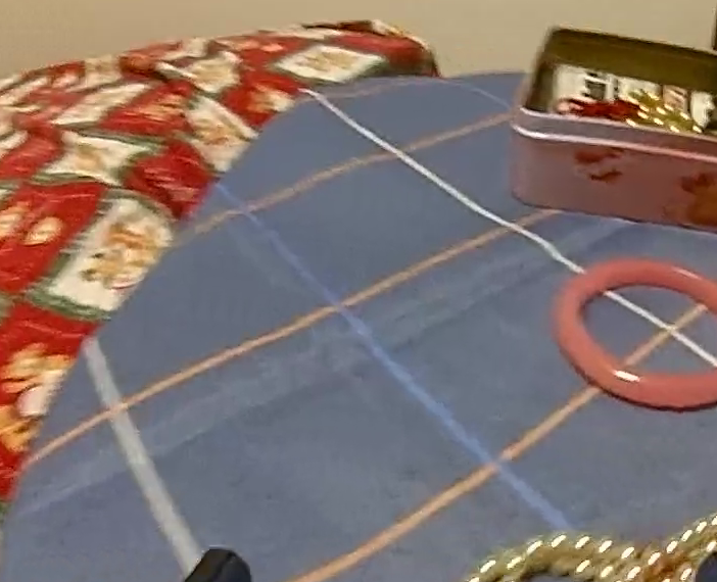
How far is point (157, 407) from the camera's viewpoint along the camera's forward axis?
0.665 ft

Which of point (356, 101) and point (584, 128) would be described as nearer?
point (584, 128)

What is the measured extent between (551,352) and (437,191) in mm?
118

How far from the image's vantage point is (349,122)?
36.7 centimetres

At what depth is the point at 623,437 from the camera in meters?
0.179

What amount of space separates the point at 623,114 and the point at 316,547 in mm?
275

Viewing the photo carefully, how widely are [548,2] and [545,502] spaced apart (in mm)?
1371

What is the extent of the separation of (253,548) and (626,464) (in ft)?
0.370

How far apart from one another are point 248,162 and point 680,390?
24.9 cm

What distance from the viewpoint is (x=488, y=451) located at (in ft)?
0.597

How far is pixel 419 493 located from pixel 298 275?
0.374ft

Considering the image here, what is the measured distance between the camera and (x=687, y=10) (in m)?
1.165

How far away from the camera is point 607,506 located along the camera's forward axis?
16.0 cm

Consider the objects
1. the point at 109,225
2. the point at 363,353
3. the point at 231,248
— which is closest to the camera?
the point at 363,353

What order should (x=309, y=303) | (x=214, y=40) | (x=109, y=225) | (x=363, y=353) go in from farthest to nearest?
(x=214, y=40) → (x=109, y=225) → (x=309, y=303) → (x=363, y=353)

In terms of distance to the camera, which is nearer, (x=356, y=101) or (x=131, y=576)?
(x=131, y=576)

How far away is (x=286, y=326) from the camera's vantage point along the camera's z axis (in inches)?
9.15

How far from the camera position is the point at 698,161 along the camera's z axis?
0.800 feet

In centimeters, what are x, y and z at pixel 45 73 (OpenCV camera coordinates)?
(-43.0, -30.4, 73.8)

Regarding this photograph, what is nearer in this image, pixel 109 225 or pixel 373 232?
pixel 373 232

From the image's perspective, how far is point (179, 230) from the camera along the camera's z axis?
0.986 ft

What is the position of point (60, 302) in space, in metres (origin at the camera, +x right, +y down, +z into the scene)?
(-0.149, 0.001, 0.288)

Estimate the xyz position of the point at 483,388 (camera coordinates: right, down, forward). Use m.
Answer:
(0.041, 0.032, 0.202)
